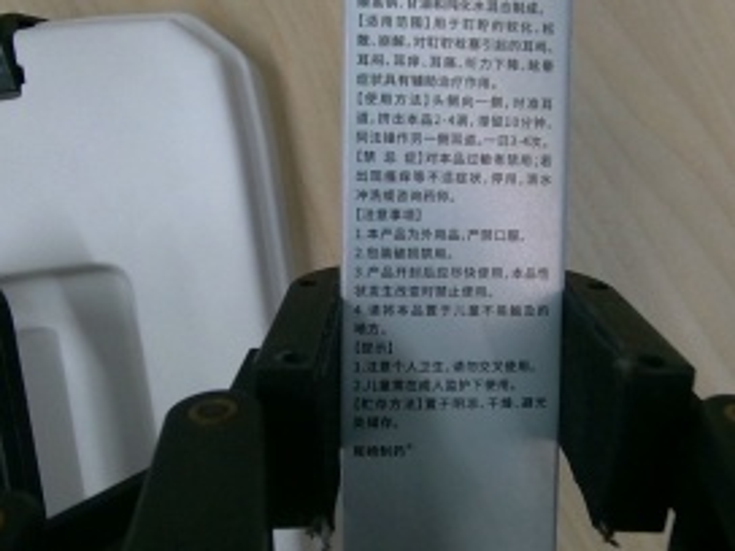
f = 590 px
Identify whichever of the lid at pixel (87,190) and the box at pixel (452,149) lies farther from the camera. the lid
